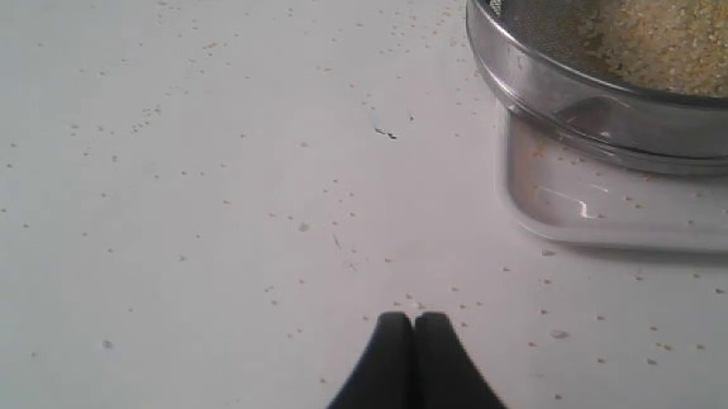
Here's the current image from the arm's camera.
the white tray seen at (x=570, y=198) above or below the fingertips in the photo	above
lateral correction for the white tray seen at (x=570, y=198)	right
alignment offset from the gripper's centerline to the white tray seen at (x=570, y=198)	right 74 millimeters, down 29 millimeters
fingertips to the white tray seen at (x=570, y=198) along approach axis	162 millimeters
